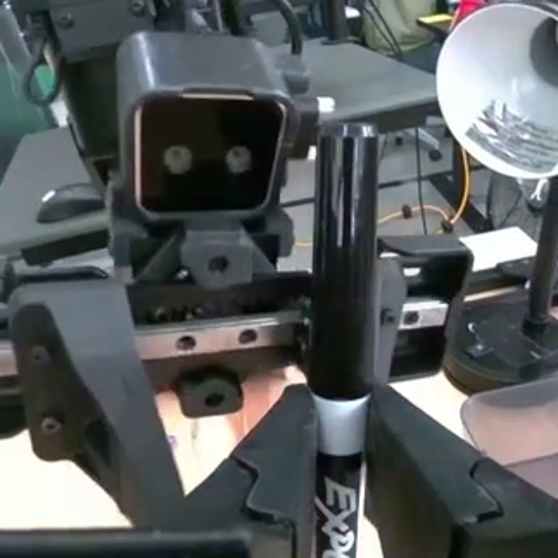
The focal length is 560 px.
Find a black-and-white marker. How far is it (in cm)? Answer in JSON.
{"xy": [346, 161], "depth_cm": 8.9}
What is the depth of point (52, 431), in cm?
16.1
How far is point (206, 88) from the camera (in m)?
0.148
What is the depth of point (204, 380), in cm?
18.7
